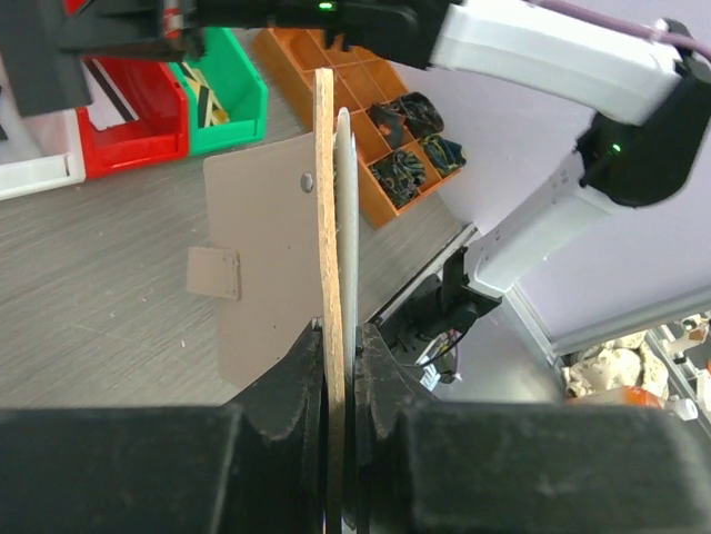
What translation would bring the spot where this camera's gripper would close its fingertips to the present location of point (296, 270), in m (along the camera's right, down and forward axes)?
(-0.015, -0.017, 0.016)

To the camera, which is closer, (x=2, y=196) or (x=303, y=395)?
(x=303, y=395)

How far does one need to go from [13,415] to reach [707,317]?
1526mm

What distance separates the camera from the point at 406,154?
749mm

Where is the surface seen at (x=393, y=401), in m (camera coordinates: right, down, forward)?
(0.007, 0.023, 0.084)

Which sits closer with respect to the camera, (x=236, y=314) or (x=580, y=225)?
(x=236, y=314)

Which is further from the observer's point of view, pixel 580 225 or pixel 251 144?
pixel 251 144

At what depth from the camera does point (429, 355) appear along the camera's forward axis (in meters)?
0.70

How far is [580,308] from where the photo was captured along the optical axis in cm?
90.3

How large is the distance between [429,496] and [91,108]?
0.59 m

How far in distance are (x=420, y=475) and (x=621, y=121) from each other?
436 millimetres

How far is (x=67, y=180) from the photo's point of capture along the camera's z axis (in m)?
0.44

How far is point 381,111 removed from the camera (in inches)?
30.72

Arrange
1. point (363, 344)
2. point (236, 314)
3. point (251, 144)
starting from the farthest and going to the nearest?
point (251, 144) > point (236, 314) > point (363, 344)

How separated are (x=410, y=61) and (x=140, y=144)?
0.29 m

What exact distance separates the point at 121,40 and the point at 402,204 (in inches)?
18.34

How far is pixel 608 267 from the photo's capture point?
2.781 feet

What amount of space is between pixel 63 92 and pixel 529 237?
1.443 ft

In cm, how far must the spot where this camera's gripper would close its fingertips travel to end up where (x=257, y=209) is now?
5.9

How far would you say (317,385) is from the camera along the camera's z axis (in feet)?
0.31

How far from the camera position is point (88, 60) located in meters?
0.53

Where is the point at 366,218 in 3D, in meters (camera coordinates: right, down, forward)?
(0.016, -0.075, 0.745)

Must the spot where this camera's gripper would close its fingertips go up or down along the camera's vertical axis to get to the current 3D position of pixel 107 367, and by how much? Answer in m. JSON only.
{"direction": "down", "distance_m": 0.071}

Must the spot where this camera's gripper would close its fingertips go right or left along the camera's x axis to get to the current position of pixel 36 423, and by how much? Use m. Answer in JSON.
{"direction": "left", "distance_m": 0.017}

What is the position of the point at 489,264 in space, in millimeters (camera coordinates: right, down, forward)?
(155, -3, 558)

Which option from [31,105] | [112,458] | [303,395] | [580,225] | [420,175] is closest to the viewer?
[112,458]

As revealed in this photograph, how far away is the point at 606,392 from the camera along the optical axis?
82.0cm
